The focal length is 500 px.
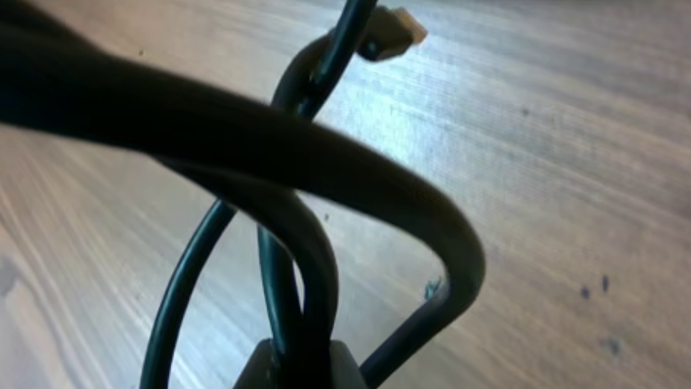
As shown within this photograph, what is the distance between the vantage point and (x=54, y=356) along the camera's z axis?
17.79 inches

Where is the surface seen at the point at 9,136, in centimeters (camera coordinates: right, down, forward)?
(-40.7, -7.0, 56.3)

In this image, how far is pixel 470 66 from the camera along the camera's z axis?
28.6 cm

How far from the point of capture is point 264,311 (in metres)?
0.333

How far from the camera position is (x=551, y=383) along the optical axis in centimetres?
24.4

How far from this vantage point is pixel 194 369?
35.9 cm

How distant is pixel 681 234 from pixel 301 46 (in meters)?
0.249

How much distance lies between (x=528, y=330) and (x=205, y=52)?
0.317m

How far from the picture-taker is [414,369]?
0.909ft

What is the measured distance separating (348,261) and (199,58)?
0.731ft

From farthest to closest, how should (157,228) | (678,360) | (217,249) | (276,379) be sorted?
(157,228), (217,249), (678,360), (276,379)

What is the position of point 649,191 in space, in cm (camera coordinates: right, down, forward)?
(13.7, -0.2, 23.5)

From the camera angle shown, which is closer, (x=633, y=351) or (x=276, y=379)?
(x=276, y=379)

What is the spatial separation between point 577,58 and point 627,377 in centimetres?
15.2

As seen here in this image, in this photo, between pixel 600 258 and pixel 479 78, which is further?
pixel 479 78

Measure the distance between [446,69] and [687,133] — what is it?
121mm

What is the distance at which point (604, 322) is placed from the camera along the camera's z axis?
236mm

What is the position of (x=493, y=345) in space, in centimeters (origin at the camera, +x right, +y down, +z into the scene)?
(7.4, 7.6, 25.9)

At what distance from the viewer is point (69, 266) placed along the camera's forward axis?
460mm

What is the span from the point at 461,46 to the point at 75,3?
18.17 inches

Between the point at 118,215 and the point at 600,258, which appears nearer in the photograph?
the point at 600,258

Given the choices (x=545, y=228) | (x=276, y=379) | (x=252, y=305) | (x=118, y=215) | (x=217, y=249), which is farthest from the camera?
(x=118, y=215)

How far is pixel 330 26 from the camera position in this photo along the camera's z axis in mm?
340
